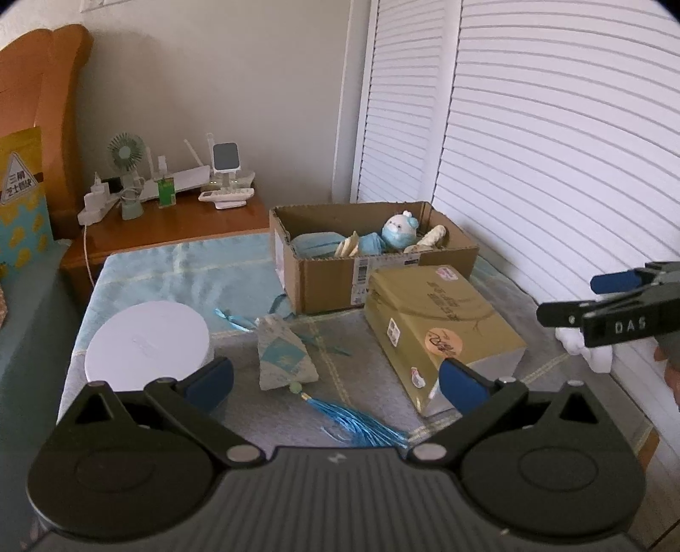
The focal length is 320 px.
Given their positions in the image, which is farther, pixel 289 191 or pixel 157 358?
pixel 289 191

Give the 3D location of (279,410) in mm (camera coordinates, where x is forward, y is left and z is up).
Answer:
(232, 44, -98)

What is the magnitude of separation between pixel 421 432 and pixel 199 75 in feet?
3.184

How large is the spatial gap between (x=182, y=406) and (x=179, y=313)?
156 mm

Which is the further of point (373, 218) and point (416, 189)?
point (416, 189)

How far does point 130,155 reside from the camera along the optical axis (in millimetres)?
576

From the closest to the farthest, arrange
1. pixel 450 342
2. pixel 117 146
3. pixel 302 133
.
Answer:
1. pixel 450 342
2. pixel 117 146
3. pixel 302 133

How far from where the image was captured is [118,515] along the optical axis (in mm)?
34

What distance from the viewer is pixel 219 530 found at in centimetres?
3.6

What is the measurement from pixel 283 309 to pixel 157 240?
0.387 metres

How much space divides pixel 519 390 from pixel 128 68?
104.6 cm

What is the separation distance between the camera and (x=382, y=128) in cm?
79.8

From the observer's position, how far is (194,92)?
0.719 m

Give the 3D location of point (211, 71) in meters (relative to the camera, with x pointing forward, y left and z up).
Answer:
(0.702, 0.358, 0.611)

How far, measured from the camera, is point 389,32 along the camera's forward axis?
0.655m

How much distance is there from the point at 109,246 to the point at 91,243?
6.9 centimetres

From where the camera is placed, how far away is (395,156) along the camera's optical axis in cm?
75.8

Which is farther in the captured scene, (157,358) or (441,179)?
(441,179)

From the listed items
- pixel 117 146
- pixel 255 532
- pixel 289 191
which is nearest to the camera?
pixel 255 532

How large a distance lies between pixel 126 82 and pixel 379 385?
982 mm

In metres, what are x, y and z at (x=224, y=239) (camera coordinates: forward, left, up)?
(0.447, 0.165, 0.067)

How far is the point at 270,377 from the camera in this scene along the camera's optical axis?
23.9 centimetres

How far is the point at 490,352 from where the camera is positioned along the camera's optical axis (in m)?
0.217
